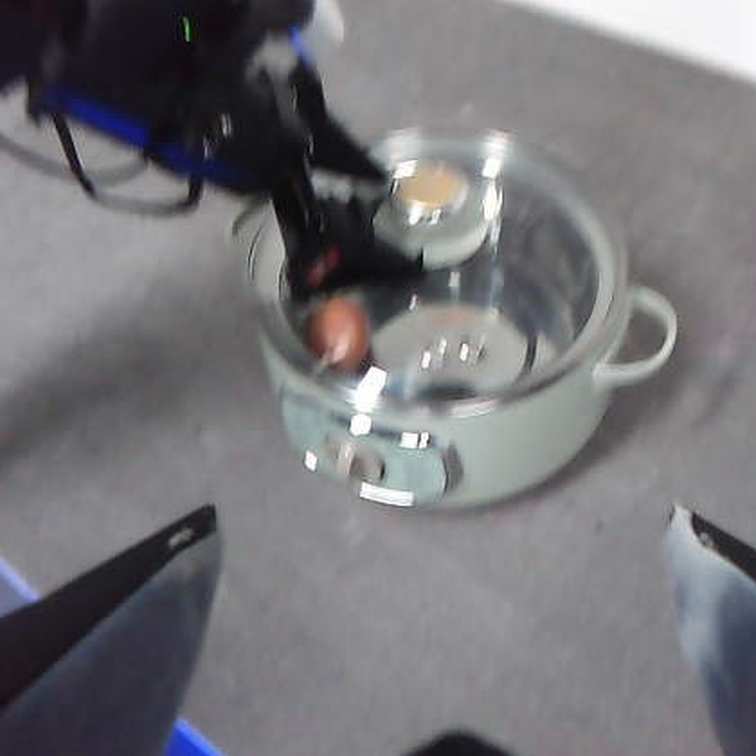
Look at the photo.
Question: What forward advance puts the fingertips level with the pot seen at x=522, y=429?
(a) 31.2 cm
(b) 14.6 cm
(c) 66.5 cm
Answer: a

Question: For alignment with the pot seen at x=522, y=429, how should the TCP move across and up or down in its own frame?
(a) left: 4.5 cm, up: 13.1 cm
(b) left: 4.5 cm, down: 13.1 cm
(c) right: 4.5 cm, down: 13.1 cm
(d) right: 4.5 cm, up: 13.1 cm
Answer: c

